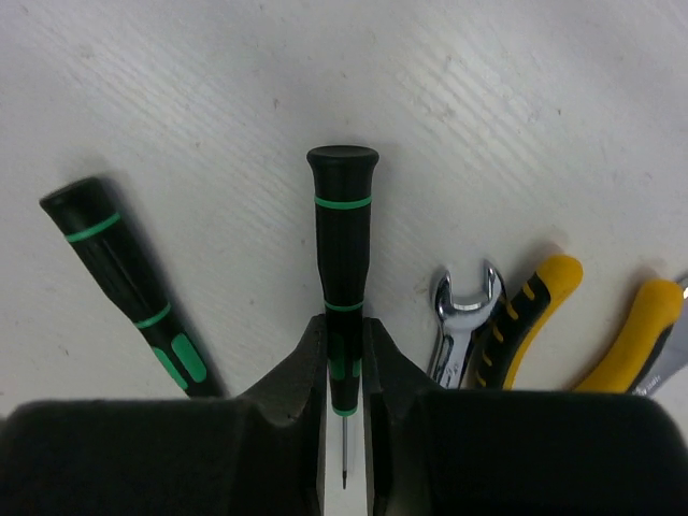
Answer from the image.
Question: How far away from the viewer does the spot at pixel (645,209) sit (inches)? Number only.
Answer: 5.2

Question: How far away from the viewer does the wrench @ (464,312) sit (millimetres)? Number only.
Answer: 146

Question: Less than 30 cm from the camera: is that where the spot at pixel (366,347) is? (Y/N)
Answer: Y

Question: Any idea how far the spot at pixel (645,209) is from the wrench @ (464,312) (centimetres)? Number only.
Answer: 6.5

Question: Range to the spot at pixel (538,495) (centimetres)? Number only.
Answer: 3.0

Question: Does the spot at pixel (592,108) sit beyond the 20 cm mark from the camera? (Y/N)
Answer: N

